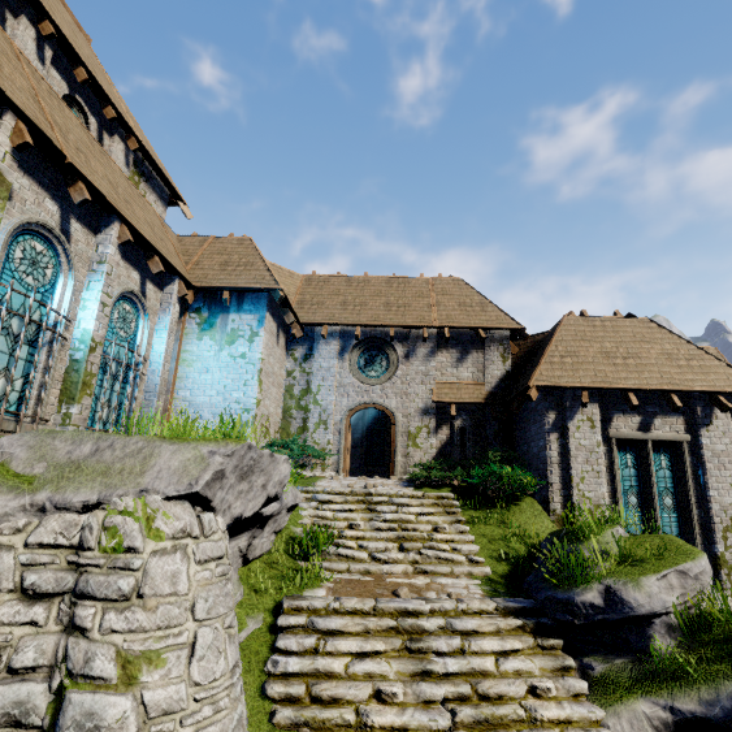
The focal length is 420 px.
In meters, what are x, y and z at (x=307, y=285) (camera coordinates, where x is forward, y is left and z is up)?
(18.89, 2.60, 3.58)

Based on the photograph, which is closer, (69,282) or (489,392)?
(69,282)

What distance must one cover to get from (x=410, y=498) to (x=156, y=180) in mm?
16790

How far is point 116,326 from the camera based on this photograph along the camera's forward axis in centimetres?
1125

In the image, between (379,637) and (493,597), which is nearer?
(379,637)

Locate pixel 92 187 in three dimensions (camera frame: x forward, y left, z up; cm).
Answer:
(950, 603, 392)

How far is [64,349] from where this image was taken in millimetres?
9399

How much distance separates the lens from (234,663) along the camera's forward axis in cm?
421

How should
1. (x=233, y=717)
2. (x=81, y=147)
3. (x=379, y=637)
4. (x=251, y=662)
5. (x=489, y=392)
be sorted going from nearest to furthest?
(x=233, y=717), (x=251, y=662), (x=379, y=637), (x=81, y=147), (x=489, y=392)

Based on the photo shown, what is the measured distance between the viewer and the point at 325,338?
16.4m

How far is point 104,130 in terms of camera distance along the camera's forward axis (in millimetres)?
15028

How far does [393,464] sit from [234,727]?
11.8 m

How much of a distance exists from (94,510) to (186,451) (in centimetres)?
105

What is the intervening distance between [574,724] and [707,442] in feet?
32.6

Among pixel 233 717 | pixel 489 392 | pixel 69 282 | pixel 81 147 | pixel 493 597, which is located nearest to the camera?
pixel 233 717

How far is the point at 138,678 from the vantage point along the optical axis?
355cm

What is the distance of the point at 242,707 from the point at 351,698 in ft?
7.28

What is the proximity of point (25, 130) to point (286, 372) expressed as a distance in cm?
1042

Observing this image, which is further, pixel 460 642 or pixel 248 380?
pixel 248 380

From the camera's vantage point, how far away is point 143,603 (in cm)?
381

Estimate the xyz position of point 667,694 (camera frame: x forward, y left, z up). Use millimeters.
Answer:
(5644, -4291, -4679)

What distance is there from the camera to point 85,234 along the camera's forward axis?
10.0m

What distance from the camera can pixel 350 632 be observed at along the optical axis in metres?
6.75
